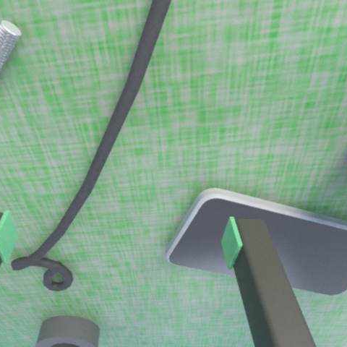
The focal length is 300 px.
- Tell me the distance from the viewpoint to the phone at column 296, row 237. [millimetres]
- Roughly 198mm from the viewpoint.
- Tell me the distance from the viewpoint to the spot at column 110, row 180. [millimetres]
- Roughly 167mm from the viewpoint.
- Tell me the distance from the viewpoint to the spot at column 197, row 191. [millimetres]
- Roughly 177mm from the viewpoint.
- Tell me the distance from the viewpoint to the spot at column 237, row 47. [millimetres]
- Roughly 128mm from the viewpoint.
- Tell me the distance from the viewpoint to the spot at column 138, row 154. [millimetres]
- Roughly 157mm from the viewpoint.
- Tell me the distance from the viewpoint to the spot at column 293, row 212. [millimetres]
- Roughly 186mm from the viewpoint.
